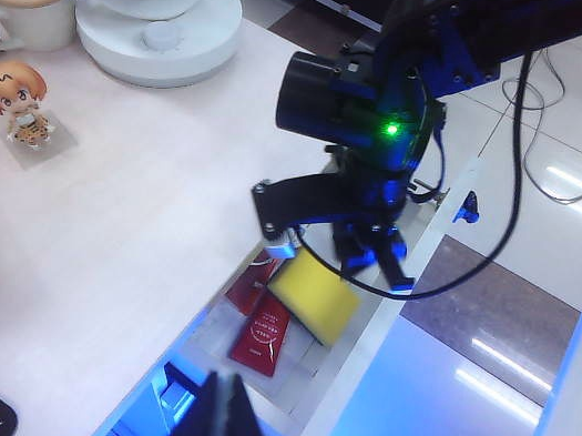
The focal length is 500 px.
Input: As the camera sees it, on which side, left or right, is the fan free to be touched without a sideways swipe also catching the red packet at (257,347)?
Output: left
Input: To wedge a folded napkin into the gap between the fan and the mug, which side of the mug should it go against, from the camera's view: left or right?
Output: right
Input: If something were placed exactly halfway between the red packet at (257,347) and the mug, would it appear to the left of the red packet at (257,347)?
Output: yes
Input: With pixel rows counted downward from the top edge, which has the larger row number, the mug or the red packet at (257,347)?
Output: the red packet
